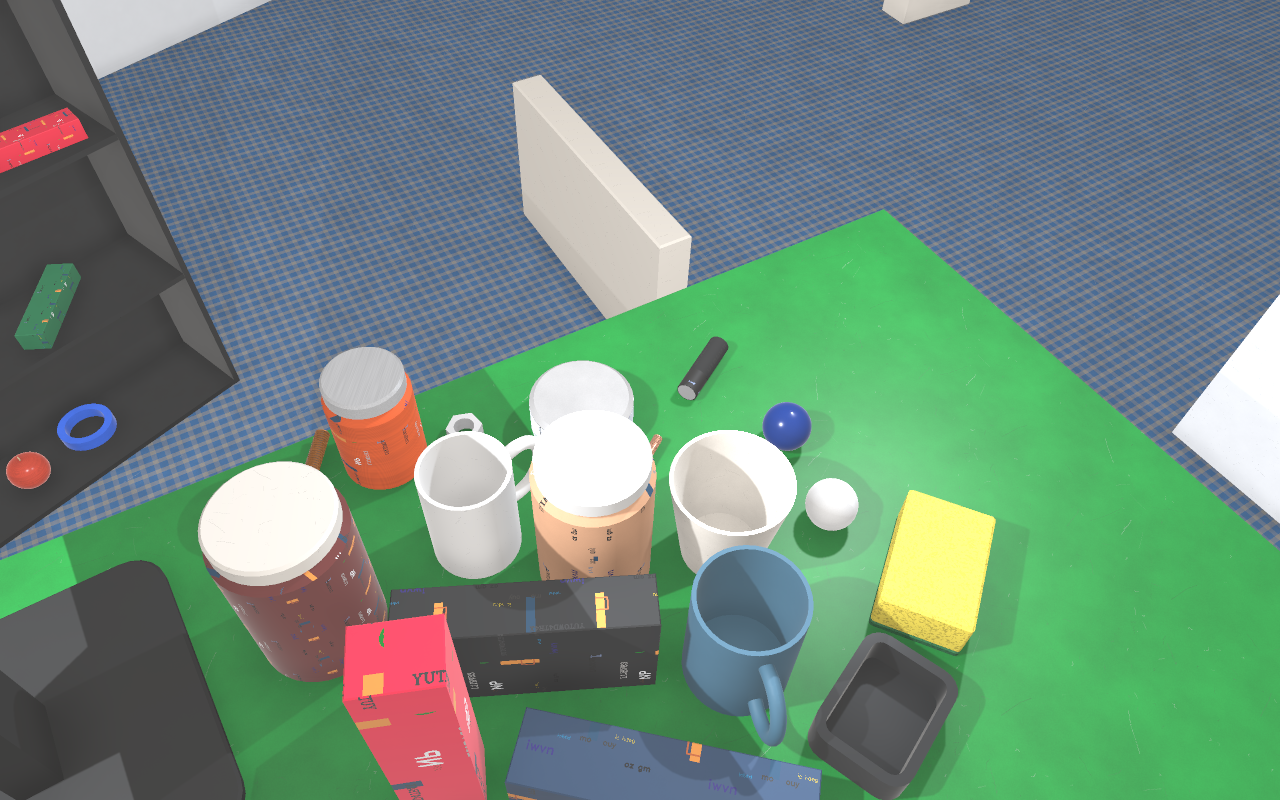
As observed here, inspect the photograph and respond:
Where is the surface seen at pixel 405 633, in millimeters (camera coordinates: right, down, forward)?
(-113, 112, 441)

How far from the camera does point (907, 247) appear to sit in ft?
3.028

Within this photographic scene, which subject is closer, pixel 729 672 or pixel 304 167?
pixel 729 672

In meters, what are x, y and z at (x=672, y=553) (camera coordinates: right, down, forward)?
(0.025, 0.116, 0.692)

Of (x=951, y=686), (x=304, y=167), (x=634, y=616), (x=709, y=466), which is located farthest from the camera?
(x=304, y=167)

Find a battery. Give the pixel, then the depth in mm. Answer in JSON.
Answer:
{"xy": [702, 368], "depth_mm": 788}

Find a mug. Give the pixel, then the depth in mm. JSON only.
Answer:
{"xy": [748, 618], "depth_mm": 656}

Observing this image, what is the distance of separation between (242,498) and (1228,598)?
692mm

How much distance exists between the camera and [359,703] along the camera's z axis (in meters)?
0.425

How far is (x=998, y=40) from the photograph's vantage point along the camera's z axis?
3.036m

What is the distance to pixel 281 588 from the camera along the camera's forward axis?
52.3cm

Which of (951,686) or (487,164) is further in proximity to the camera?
(487,164)

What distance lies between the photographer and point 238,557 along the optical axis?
515mm

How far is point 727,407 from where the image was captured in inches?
30.87

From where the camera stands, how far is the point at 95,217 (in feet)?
5.768

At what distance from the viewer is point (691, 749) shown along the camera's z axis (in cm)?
56.0

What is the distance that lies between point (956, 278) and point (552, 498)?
1.726 ft

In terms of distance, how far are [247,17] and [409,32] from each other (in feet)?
1.775

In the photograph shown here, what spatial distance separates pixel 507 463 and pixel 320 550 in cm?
14.5
